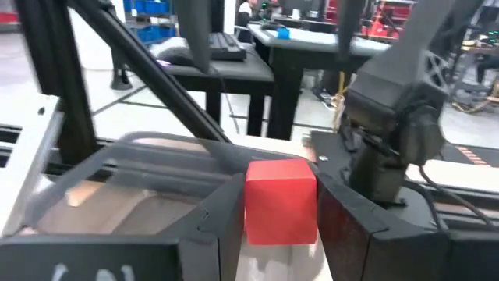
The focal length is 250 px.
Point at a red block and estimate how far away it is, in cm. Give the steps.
Pixel: (281, 183)
Opposite edges: (279, 160), (282, 244)
Size in pixels = √((282 − 279)² + (244 − 160)²) = 84 px
Physical size ≈ 3.7 cm
Depth = focal length × physical size / size in pixels = 250 × 3.7 / 84 = 11.0 cm
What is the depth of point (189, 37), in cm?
11.8
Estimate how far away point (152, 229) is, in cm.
25.2
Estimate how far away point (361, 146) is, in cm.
29.1
